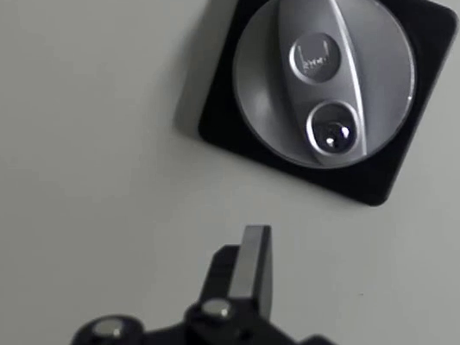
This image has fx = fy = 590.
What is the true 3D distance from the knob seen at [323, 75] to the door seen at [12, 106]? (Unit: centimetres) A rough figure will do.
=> Close to 15 cm.
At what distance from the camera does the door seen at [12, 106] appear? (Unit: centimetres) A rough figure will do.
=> 28 cm, roughly.
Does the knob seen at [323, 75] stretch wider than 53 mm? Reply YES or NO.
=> YES
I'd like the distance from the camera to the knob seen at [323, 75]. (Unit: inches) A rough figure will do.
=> It's roughly 10 in from the lens.
